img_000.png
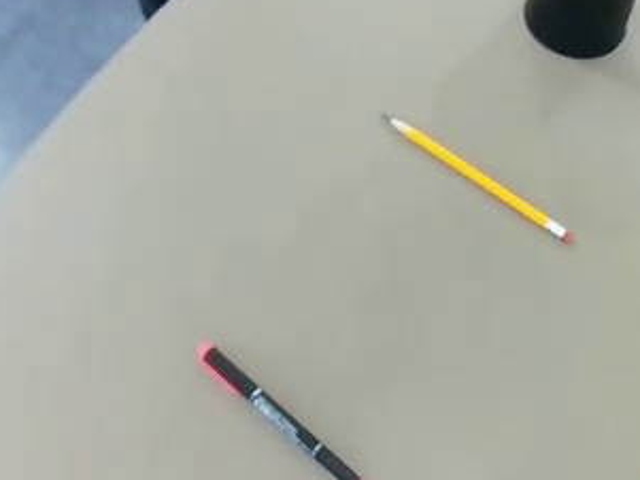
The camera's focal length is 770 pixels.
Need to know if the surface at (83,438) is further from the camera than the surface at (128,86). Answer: no
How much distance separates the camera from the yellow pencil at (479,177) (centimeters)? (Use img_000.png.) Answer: about 52.5 centimetres
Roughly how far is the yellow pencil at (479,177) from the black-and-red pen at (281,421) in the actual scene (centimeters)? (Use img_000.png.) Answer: about 21.3 centimetres
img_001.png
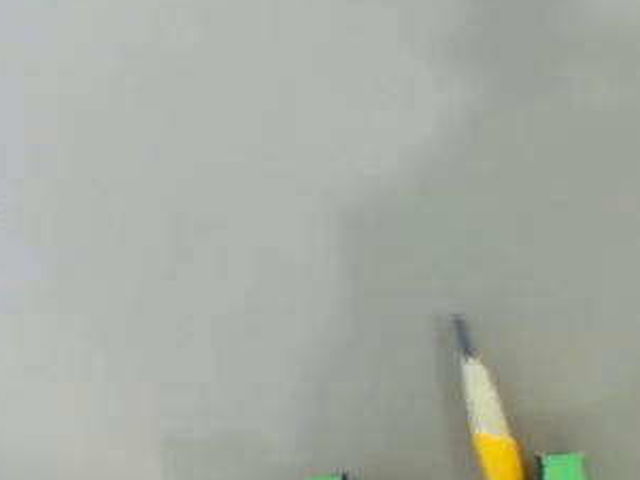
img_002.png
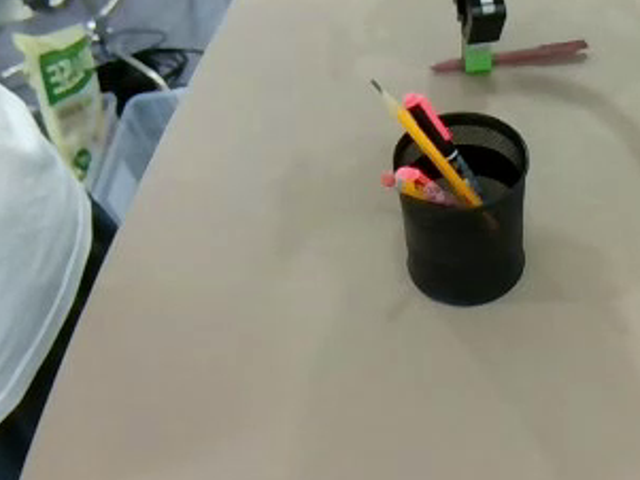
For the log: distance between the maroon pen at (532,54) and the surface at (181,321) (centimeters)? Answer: about 37.5 centimetres
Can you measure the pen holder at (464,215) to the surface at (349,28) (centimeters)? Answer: about 35.4 centimetres
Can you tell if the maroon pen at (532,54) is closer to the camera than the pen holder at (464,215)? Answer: no
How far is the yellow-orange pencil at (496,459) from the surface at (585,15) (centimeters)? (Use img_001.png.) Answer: about 8.7 centimetres
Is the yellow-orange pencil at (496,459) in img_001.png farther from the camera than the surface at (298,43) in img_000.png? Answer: no
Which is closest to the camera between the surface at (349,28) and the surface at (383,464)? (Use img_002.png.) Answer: the surface at (383,464)
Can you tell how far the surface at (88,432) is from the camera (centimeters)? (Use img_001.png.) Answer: about 17.1 centimetres
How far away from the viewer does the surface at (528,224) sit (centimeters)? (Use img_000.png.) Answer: about 51.1 centimetres
